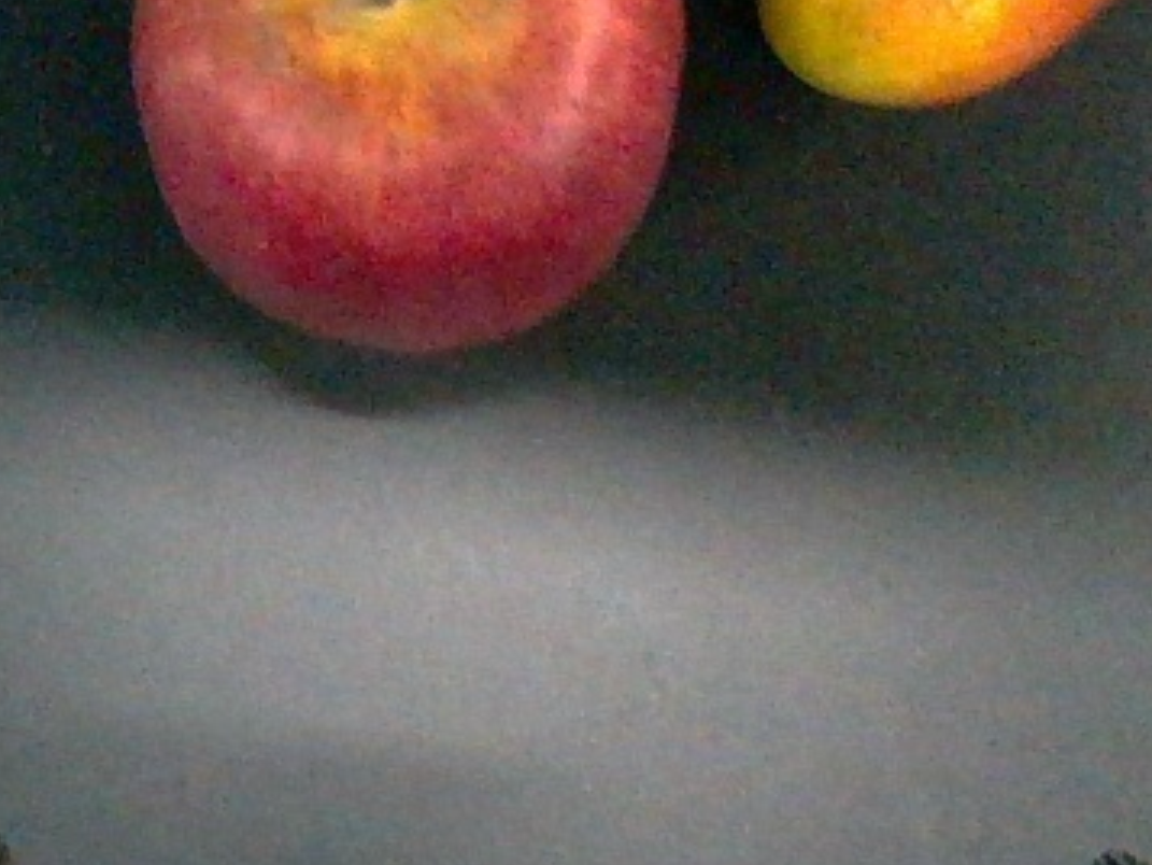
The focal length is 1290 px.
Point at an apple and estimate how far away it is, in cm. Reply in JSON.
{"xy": [404, 59], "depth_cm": 15.6}
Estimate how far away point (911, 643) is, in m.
0.22
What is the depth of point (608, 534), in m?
0.22
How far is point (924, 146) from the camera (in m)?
0.22
